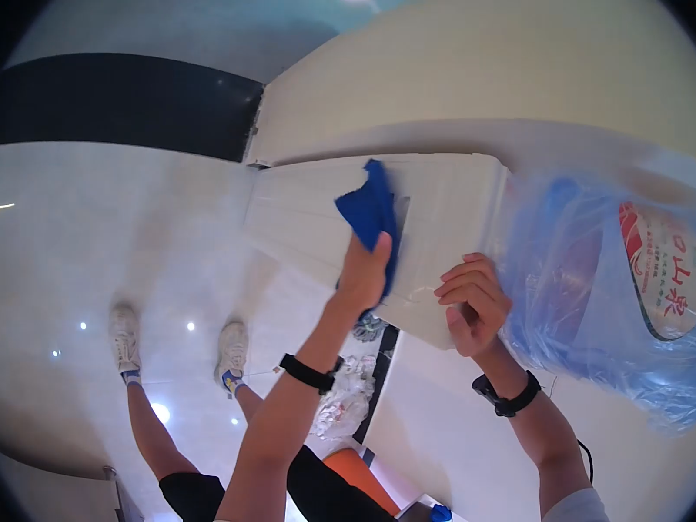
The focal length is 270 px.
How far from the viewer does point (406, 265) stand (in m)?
0.340

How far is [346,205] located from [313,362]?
0.209 meters

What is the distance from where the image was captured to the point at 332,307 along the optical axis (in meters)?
0.352

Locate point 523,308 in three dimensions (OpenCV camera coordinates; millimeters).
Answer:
(180, 47, 227)

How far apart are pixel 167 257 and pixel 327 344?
0.713 metres

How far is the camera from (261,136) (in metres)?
0.717

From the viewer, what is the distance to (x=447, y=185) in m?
0.318

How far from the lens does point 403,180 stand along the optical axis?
35.9 centimetres

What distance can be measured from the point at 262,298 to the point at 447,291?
77.0 centimetres

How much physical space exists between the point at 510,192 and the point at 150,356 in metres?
1.168

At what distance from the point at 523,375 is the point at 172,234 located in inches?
37.28

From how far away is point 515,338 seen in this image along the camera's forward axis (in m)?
0.252

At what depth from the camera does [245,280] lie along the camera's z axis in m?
0.874

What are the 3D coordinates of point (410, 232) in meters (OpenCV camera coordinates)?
(0.081, -0.038, 0.344)

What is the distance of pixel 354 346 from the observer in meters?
1.318

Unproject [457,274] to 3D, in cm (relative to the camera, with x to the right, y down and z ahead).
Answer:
(11.7, 1.4, 27.1)

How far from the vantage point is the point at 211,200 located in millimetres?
749
